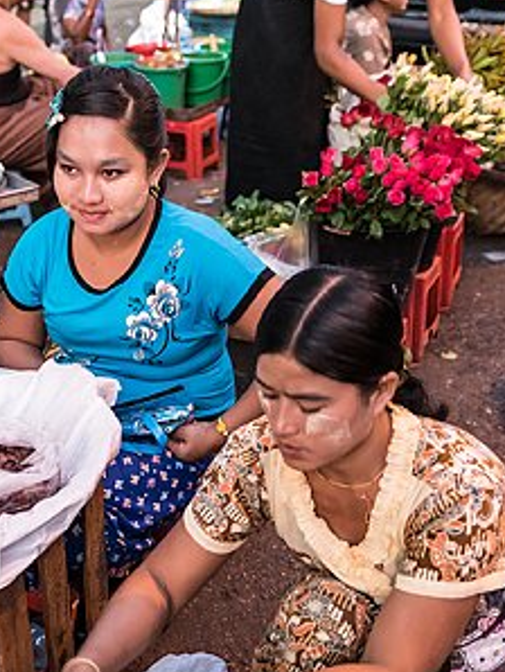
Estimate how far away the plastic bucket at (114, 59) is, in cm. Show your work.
Endpoints: (91, 59), (138, 60)
True size ≈ 32.3 cm
Size in pixels = √((138 - 91)² + (60 - 59)²) = 47 px
Focal length ≈ 980 px
Depth = focal length · true size / size in pixels = 980 · 32.3 / 47 = 673.5 cm
